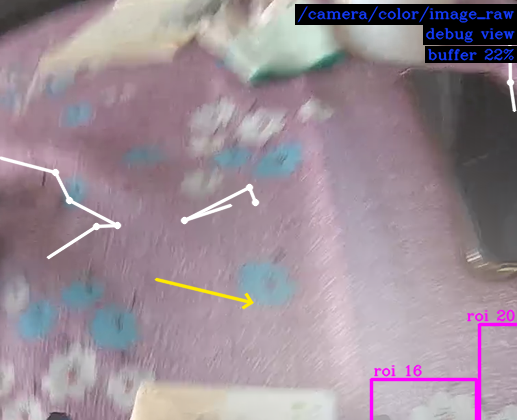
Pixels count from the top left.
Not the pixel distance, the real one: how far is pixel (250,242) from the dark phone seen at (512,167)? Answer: 14.3 cm
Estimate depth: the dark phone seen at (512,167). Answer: 19.1 cm
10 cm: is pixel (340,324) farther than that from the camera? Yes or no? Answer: yes
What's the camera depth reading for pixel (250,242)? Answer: 18.7 cm
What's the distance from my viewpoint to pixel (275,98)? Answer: 25.9 cm
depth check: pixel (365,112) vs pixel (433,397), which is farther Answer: pixel (365,112)
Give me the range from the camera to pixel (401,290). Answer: 16.0 cm
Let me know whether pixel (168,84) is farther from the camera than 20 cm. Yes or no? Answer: yes
